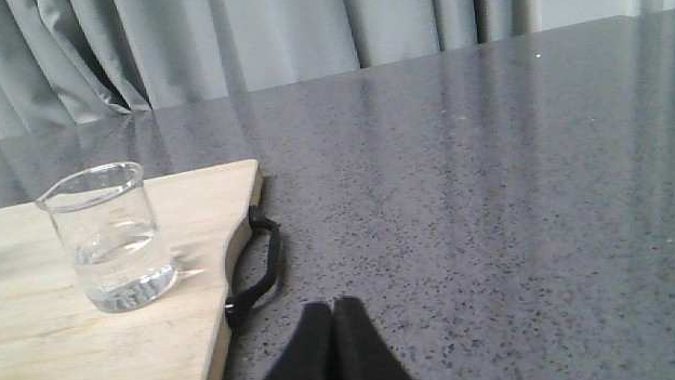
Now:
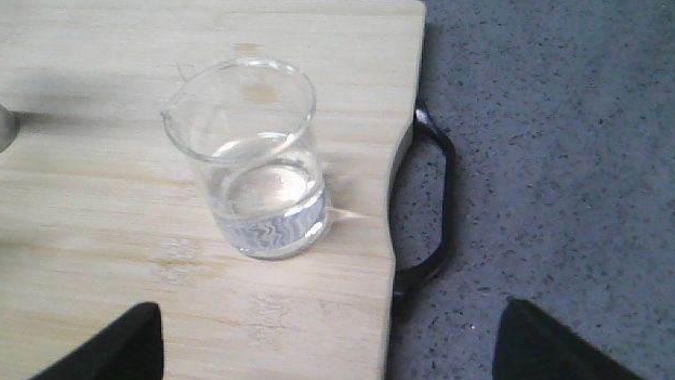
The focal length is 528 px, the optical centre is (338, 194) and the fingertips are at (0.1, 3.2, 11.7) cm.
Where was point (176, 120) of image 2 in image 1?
[49, 208]
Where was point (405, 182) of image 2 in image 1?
[247, 259]
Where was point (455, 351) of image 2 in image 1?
[282, 339]
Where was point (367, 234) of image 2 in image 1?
[207, 278]
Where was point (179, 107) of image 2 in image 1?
[52, 202]
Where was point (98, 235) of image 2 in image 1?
out of view
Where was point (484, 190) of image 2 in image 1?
[305, 249]
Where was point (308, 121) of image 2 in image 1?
[138, 181]
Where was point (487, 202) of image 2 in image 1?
[307, 255]
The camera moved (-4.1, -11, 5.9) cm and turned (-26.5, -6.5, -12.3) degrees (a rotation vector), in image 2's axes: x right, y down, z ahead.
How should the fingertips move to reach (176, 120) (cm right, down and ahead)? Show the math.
Same point in image 1: (49, 208)
Lens distortion: small
Corrected for the turn = (49, 208) rotated by (26.5, 6.5, 12.3) degrees = (123, -107)
Parallax in y = -107 - 120 = -227 px
Pixels from centre = -107 - 194 = -301 px
Depth = (focal length * move down - pixels from centre * move ahead) / parallax = (528 * (-11) - (-301) * 5.9) / (-227) = (-5808 - (-1775.9)) / (-227) = -4032.1 / (-227) = 17.8 cm
Right of the camera = (x - centre x) * depth / focal length = (176 - 338) * 17.8 / 528 = -5.5 cm
Down from the camera = (y - centre y) * depth / focal length = (120 - 194) * 17.8 / 528 = -2.5 cm
Offset = (right, down, depth) - fingertips = (-5.5, -2.5, 17.8) - (0.1, 3.2, 11.7) = (-5.6, -5.7, 6.1) cm
Between the fingers? no
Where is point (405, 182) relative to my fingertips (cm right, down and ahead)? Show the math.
Same point in image 1: (247, 259)
Lens distortion: small
Corrected for the turn = (247, 259) rotated by (26.5, 6.5, 12.3) degrees = (320, -6)
Parallax in y = -6 - 182 = -188 px
Pixels from centre = -6 - 194 = -200 px
Depth = (focal length * move down - pixels from centre * move ahead) / parallax = (528 * (-11) - (-200) * 5.9) / (-188) = (-5808 - (-1180)) / (-188) = -4628 / (-188) = 24.6 cm
Right of the camera = (x - centre x) * depth / focal length = (405 - 338) * 24.6 / 528 = 3.1 cm
Down from the camera = (y - centre y) * depth / focal length = (182 - 194) * 24.6 / 528 = -0.6 cm
Offset = (right, down, depth) - fingertips = (3.1, -0.6, 24.6) - (0.1, 3.2, 11.7) = (3.0, -3.8, 12.9) cm
Between the fingers? no
